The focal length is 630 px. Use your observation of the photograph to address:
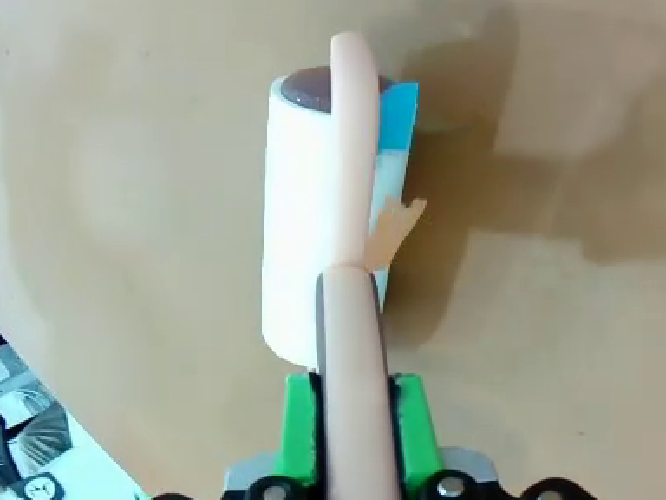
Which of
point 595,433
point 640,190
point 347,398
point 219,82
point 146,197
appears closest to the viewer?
point 347,398

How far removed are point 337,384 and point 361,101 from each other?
79mm

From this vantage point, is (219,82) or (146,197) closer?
(219,82)

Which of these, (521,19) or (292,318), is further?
(292,318)

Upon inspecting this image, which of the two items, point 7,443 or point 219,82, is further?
point 7,443

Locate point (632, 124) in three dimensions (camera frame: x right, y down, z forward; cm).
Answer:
(9.1, -3.9, 17.5)

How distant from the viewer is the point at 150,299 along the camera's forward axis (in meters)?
0.39

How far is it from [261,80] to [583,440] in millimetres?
202

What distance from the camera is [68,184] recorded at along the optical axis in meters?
0.44

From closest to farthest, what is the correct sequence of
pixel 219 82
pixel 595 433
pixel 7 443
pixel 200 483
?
pixel 595 433
pixel 219 82
pixel 200 483
pixel 7 443

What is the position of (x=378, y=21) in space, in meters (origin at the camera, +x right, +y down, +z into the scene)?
(0.017, -0.086, 0.227)

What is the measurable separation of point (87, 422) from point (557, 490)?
1.714 feet

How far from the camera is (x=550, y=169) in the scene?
19.7 centimetres

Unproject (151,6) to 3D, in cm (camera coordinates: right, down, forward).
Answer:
(-10.0, -13.4, 31.8)

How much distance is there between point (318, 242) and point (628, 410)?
122 mm

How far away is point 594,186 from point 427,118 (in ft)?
0.21

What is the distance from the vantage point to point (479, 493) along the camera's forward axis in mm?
105

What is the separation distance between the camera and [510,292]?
218 millimetres

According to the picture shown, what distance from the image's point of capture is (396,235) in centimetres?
20.2

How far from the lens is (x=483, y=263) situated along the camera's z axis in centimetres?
22.3

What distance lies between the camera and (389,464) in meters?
0.12

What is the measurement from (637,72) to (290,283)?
133 millimetres

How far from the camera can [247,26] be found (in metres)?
0.27
